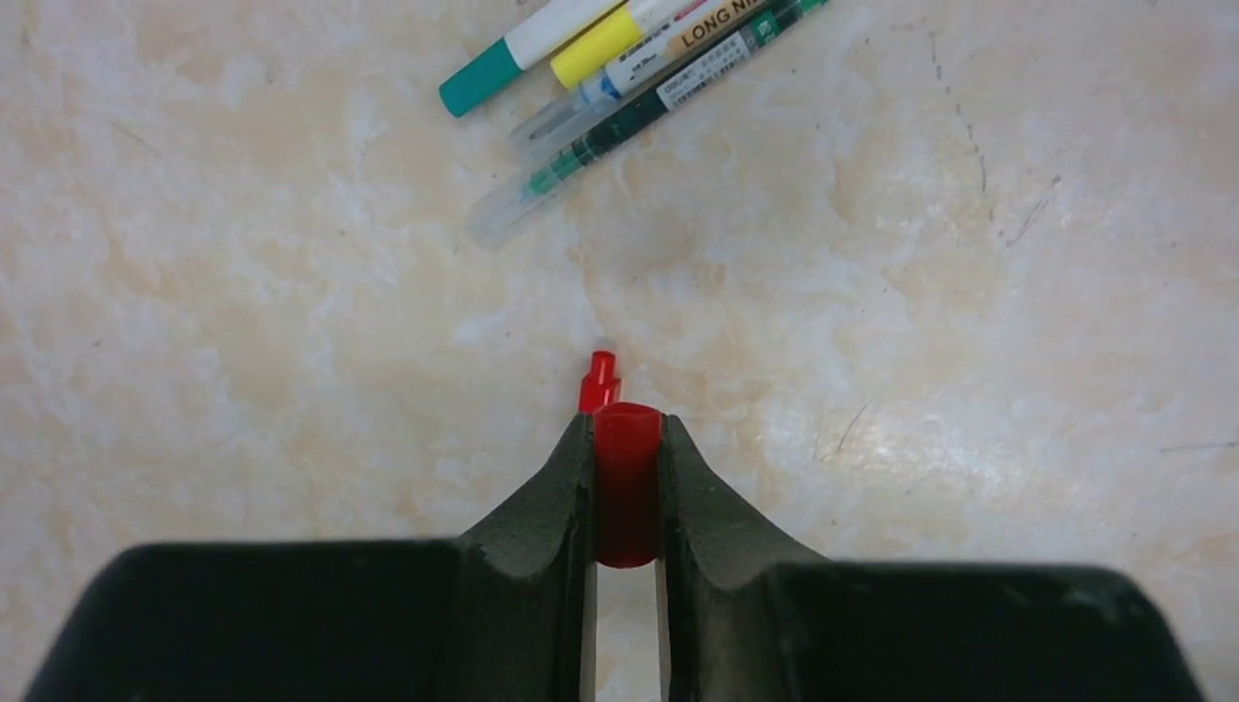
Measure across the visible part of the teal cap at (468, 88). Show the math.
Real size ~ 2.8 cm
Opposite edges: (445, 106), (510, 57)
Apparent size = sqrt((510 - 445)**2 + (106 - 57)**2) = 81 px
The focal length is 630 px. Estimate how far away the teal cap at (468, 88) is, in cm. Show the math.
Depth = focal length * real size / apparent size = 630 * 2.8 / 81 = 21.8 cm
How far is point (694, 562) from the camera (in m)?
0.067
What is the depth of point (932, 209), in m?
0.197
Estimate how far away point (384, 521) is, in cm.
29.1
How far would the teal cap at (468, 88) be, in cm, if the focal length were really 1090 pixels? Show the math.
Depth = focal length * real size / apparent size = 1090 * 2.8 / 81 = 37.7 cm
